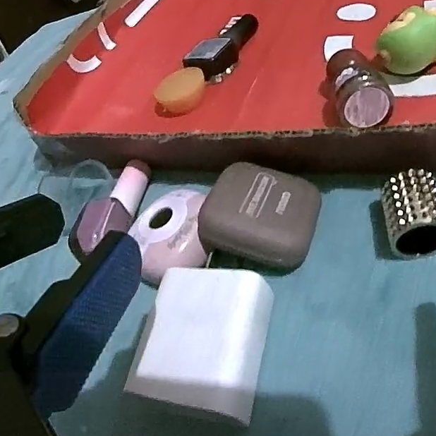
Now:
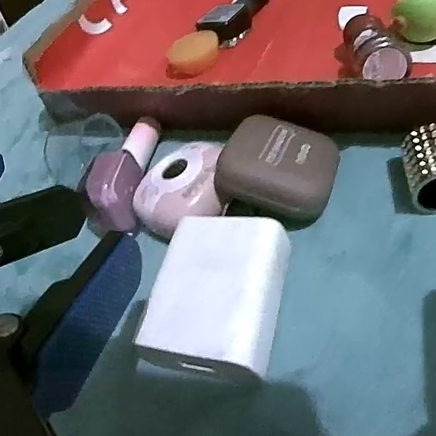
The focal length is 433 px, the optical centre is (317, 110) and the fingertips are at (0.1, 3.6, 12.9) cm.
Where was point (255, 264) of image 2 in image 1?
[237, 315]
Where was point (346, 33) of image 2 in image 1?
[330, 69]
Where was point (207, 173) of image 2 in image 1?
[191, 223]
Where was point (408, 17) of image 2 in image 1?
[391, 51]
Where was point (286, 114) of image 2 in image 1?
[268, 160]
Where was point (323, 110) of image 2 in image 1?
[304, 154]
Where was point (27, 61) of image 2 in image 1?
[18, 105]
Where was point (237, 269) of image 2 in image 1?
[221, 320]
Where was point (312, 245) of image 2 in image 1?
[294, 293]
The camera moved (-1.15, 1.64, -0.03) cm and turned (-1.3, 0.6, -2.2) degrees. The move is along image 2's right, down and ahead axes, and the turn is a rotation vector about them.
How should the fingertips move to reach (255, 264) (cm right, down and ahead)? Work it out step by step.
Same point in image 1: (237, 315)
Lens distortion: too large to triangulate
Depth: about 14.1 cm
Right of the camera: about -2.1 cm
Down from the camera: about 5.3 cm
Offset = (right, down, depth) - fingertips = (-2.1, 5.3, 14.1) - (0.1, 3.6, 12.9) = (-2.2, 1.7, 1.2) cm
Would the fingertips close on that exact spot? no
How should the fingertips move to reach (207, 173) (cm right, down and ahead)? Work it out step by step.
Same point in image 1: (191, 223)
Lens distortion: too large to triangulate
Depth: about 18.2 cm
Right of the camera: about -4.8 cm
Down from the camera: about 2.8 cm
Offset = (right, down, depth) - fingertips = (-4.8, 2.8, 18.2) - (0.1, 3.6, 12.9) = (-4.9, -0.8, 5.3) cm
Would the fingertips close on that exact spot? no
